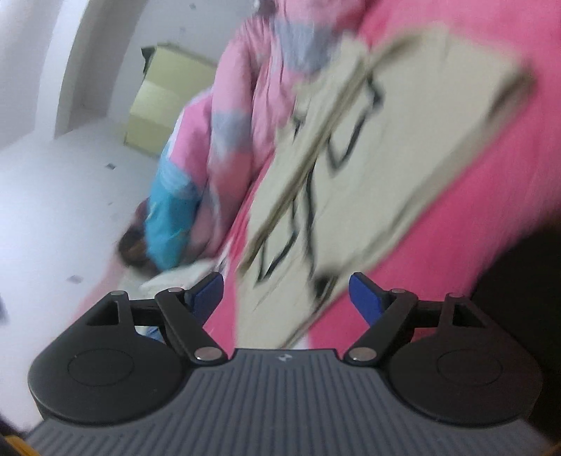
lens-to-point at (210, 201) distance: 85.6 centimetres
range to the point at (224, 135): 80.0 centimetres
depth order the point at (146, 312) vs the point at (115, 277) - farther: the point at (115, 277)
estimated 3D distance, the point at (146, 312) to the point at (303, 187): 27.5 centimetres
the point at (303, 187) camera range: 33.4 centimetres
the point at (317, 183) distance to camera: 29.3 centimetres
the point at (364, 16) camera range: 45.1 centimetres
